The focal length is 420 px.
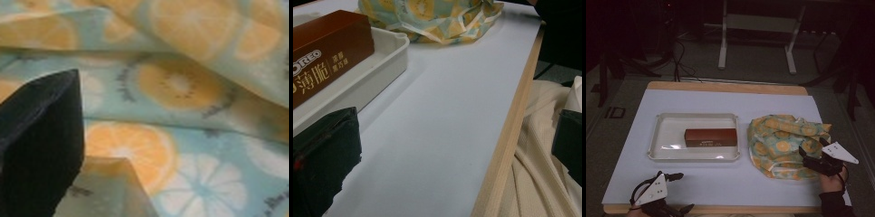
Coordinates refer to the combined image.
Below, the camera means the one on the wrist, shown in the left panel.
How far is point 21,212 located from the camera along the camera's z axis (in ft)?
0.245

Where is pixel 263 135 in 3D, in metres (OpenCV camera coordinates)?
(0.064, 0.014, 0.217)

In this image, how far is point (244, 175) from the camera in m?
0.203

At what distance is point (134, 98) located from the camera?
232mm

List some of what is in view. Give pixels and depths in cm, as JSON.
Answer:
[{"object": "cloth", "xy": [186, 95], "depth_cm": 23.0}]

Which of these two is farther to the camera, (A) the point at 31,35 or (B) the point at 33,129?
(A) the point at 31,35

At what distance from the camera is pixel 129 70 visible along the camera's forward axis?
244 mm

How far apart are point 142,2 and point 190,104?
0.060 metres

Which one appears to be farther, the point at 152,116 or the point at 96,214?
the point at 152,116

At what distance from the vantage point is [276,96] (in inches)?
6.87

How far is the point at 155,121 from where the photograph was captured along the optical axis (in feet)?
0.736

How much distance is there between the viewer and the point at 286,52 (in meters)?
0.173

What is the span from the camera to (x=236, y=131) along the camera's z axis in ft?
0.719

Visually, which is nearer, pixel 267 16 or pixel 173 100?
pixel 267 16

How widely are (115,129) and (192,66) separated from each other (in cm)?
5.7

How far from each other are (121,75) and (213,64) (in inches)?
2.50

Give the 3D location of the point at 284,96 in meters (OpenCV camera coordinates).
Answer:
(0.060, -0.005, 0.172)

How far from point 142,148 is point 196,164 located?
2.8cm
